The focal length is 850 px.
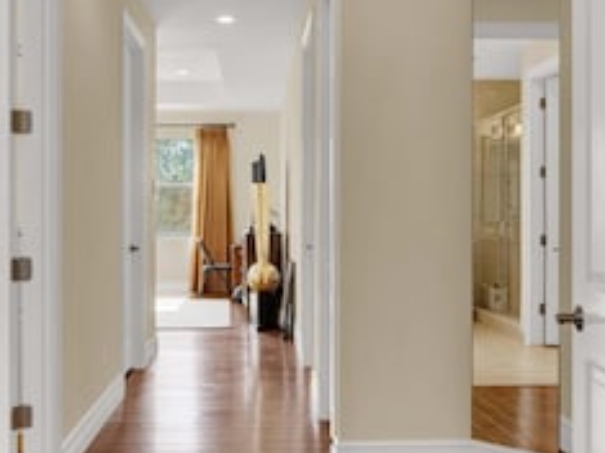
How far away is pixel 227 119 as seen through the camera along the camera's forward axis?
11.5 meters

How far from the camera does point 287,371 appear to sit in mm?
5945

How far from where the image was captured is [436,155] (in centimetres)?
349

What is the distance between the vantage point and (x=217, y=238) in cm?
1148

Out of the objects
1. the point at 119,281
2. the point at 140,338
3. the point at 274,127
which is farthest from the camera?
the point at 274,127

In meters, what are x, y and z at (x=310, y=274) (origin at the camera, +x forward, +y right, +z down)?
(5.44, 0.04, 0.31)

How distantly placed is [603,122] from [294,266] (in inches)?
229

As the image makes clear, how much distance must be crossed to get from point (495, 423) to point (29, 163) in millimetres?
2141

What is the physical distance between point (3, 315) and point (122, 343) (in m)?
1.91

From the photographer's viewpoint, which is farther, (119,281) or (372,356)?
(119,281)

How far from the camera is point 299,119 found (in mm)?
6874

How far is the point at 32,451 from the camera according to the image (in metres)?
3.21

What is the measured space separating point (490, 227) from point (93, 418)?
6.72ft

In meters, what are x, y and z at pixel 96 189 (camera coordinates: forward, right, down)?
(4.15, -1.02, -0.18)

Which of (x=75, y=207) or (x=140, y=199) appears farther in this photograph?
(x=140, y=199)

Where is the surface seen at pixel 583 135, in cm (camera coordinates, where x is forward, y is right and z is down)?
(193, 63, -21)

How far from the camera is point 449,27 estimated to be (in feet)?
11.4

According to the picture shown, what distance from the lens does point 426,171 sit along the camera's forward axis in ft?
11.5

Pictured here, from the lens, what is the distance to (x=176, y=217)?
1188cm

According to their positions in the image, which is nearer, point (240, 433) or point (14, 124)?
point (14, 124)

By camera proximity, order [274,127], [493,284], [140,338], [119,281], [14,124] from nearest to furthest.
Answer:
[14,124] < [493,284] < [119,281] < [140,338] < [274,127]

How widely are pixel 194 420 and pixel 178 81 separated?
5364 millimetres

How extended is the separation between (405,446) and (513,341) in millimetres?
696
